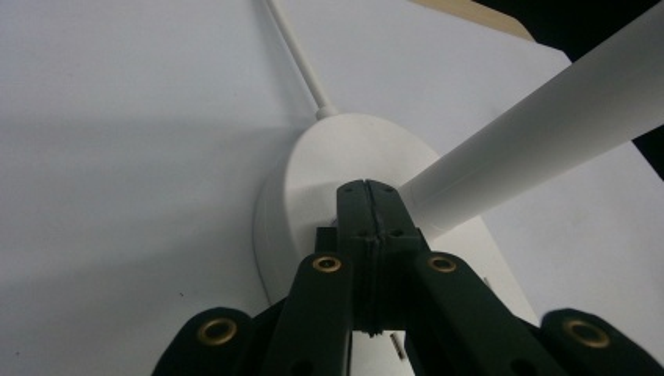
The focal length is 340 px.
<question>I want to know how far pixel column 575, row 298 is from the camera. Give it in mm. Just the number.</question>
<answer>230</answer>
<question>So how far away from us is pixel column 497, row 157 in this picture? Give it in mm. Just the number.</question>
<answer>90</answer>
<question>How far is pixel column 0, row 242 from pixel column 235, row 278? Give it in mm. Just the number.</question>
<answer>64</answer>
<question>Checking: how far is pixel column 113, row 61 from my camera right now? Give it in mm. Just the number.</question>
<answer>132</answer>
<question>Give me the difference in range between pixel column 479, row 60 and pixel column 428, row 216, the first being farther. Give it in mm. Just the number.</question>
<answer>237</answer>
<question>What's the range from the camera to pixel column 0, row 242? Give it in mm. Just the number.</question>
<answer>91</answer>
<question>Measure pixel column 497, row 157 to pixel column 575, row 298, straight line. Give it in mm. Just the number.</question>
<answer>204</answer>
